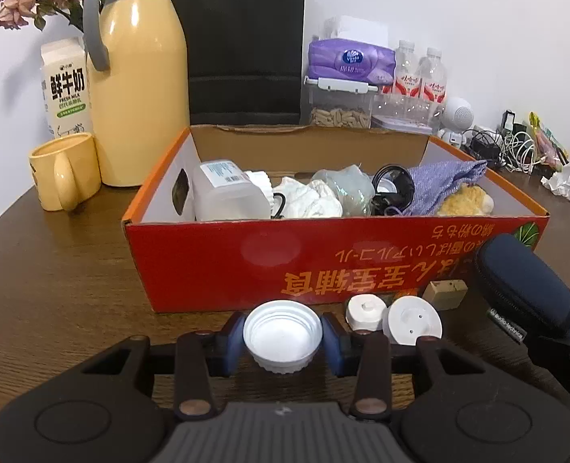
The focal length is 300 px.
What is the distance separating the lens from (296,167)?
38.3 cm

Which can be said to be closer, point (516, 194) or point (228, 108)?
point (516, 194)

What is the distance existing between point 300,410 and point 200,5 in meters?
0.52

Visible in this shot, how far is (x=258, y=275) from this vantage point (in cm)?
17.4

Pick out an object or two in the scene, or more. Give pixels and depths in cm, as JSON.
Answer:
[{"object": "red box", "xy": [326, 253], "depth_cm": 17.1}, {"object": "beige block", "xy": [445, 294], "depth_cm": 18.5}, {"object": "white cap", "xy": [281, 340], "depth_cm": 13.5}, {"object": "wooden table", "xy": [57, 290], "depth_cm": 19.3}, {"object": "small white knob", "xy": [365, 312], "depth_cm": 18.3}, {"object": "white disc", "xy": [411, 325], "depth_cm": 16.7}]

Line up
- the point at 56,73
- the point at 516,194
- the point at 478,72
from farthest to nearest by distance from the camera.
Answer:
the point at 478,72, the point at 56,73, the point at 516,194

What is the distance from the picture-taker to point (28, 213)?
0.30 metres

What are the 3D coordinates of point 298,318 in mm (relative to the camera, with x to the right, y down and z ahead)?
(6, 42, 143)

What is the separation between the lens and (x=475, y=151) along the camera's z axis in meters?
0.59

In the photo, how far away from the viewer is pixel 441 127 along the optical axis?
588mm

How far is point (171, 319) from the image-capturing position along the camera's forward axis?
0.18m

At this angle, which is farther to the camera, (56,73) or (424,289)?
(56,73)

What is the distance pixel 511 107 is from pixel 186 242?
2.830 feet

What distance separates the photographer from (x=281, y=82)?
44.1 cm

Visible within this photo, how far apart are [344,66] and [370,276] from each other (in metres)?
0.37

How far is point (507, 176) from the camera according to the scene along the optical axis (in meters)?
0.52

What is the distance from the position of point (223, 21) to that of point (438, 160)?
0.38 m

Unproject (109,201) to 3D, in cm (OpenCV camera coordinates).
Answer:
(-21.6, -4.0, 32.4)
